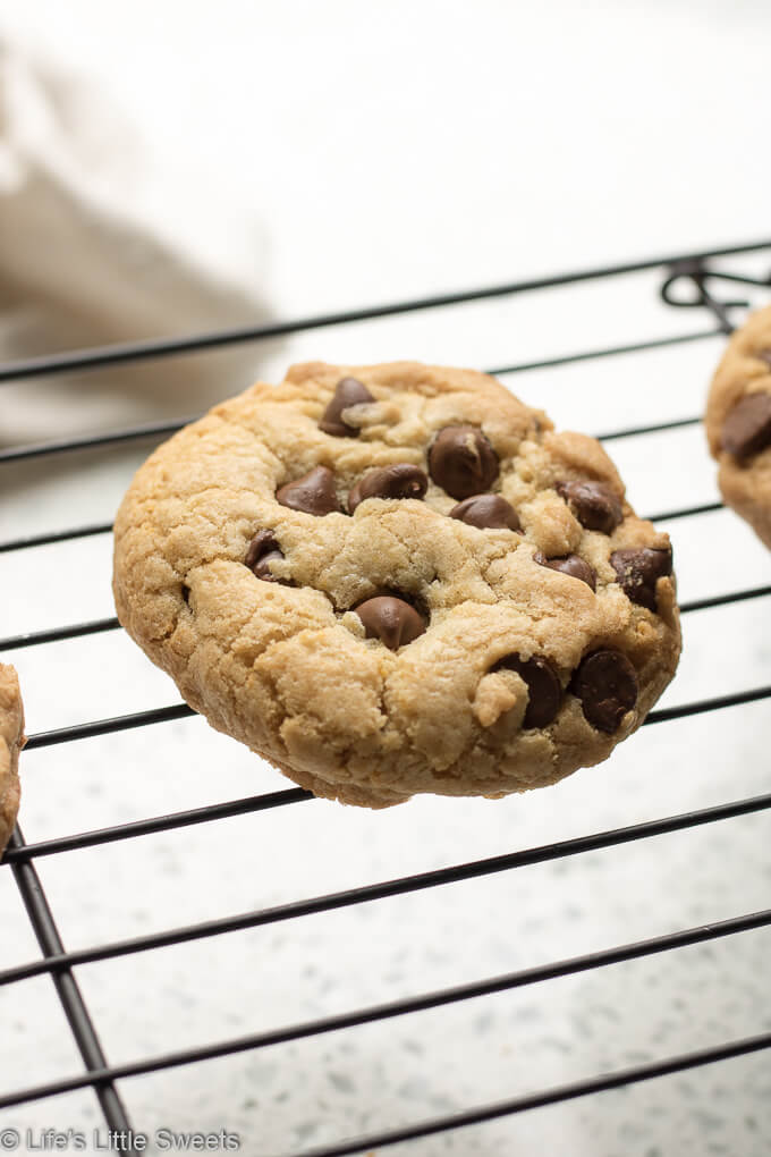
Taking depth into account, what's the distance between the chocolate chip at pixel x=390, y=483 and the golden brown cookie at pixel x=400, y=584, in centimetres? ~1.6 cm.
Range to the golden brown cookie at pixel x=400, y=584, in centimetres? ~29.2 cm.
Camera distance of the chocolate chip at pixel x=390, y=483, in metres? ~0.300 m.
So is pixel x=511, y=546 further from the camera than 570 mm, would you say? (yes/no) No.
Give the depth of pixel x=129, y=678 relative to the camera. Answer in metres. ~0.393 m.
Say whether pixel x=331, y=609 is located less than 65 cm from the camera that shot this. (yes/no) Yes.
